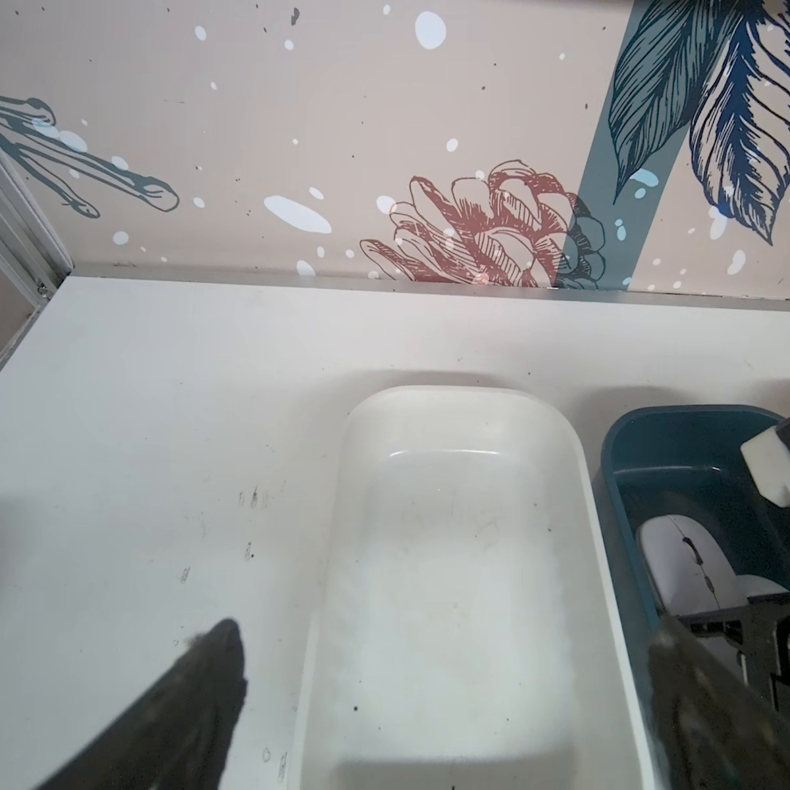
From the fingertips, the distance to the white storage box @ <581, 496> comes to 20.2 cm.
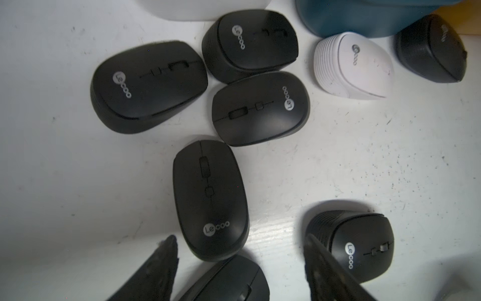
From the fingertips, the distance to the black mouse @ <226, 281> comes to 7.5 cm.
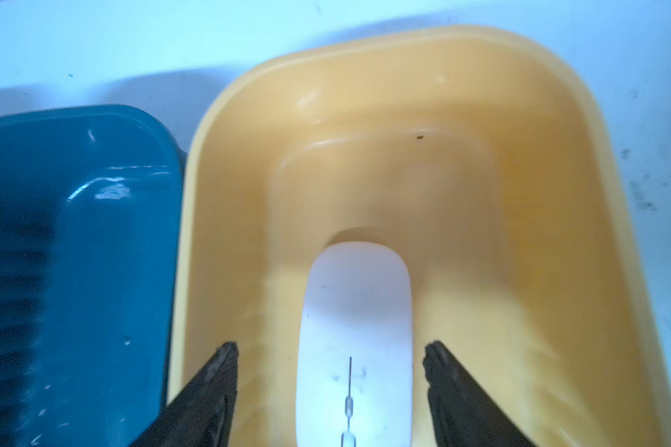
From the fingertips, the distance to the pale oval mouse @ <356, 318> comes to 4.1 cm.
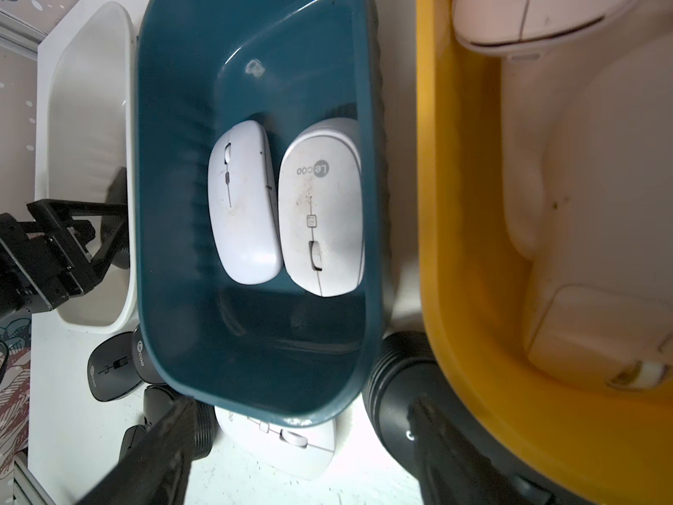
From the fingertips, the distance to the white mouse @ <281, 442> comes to 10.2 cm.
